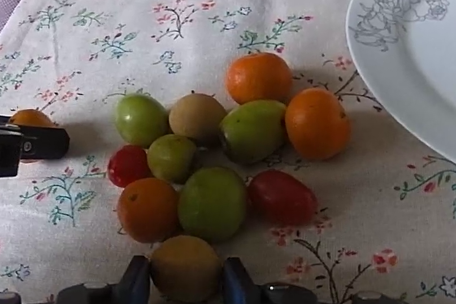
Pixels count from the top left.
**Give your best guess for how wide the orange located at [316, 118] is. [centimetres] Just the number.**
3

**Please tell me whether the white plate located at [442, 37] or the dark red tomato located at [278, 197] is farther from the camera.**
white plate

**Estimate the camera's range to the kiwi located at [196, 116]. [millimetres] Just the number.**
207

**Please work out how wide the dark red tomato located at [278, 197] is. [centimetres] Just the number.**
2

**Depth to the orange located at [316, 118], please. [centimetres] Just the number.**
18

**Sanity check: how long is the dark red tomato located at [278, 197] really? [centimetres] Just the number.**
3

